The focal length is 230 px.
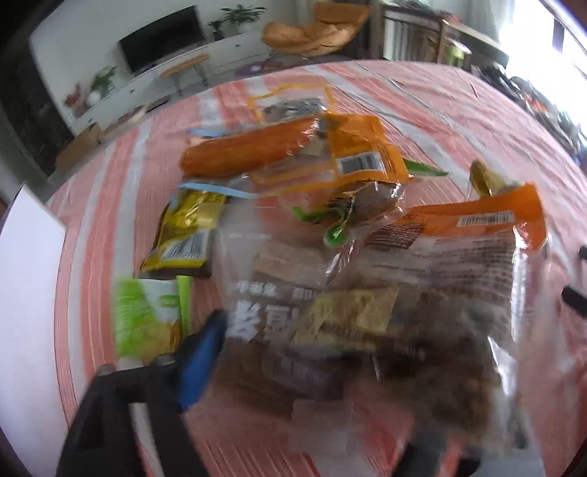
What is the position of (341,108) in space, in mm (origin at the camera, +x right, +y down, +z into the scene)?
(59, -164, 254)

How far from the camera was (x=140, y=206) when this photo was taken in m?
0.204

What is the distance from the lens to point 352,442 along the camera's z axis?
88mm

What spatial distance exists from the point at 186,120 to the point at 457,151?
0.364 meters

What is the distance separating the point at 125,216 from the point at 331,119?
22.9 cm

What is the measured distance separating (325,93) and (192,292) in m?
0.300

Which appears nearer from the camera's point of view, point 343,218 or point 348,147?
point 343,218

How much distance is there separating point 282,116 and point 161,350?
0.227 metres

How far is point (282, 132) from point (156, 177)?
154 mm

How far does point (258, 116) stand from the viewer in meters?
0.259

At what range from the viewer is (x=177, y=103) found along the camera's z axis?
34.3 centimetres

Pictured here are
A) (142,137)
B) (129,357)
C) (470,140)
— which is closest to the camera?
(129,357)

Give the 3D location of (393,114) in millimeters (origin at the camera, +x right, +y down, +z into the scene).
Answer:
(124, -158, 241)

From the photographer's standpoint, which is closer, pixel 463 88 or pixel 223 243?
pixel 223 243

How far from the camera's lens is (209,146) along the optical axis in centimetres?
17.7

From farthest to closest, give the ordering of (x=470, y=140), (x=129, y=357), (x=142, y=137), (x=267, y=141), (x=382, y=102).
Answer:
(x=142, y=137)
(x=382, y=102)
(x=470, y=140)
(x=267, y=141)
(x=129, y=357)

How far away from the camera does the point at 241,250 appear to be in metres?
0.161

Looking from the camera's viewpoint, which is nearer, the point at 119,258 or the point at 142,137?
the point at 119,258

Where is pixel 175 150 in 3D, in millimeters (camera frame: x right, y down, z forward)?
(-146, -111, 247)

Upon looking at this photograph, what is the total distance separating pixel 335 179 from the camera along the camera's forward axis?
151 mm

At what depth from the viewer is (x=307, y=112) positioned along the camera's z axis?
207mm

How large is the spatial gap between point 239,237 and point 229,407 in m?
0.117

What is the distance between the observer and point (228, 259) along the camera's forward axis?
15.8cm
